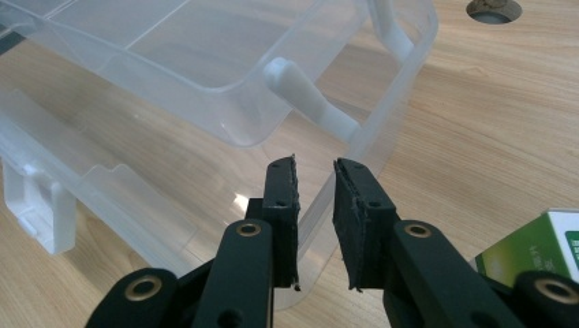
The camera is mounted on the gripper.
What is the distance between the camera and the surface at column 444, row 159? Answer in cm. ~22.3 cm
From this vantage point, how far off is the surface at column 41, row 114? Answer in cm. ~33.2 cm
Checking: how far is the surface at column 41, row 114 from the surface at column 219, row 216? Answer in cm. ~26.7 cm
